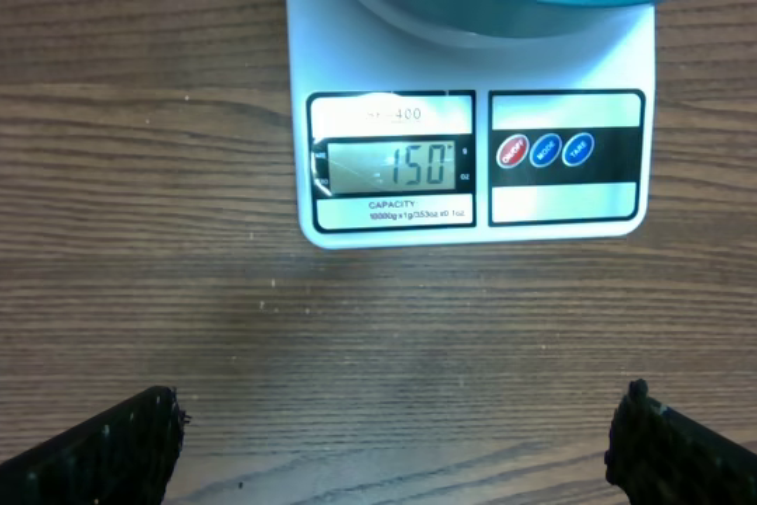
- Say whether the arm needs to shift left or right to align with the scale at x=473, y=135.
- Right.
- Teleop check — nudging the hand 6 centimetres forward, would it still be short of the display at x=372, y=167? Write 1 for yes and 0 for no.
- 1
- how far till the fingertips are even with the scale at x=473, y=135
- Around 11.9 centimetres.
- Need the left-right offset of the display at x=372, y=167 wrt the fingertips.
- Left by 1.3 centimetres.
